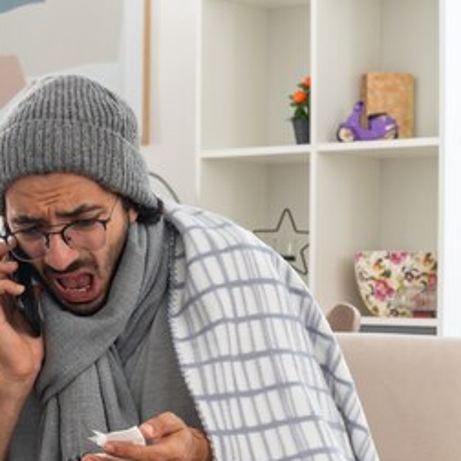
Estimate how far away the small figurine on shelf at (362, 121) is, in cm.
381.2
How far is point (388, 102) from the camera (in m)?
3.811
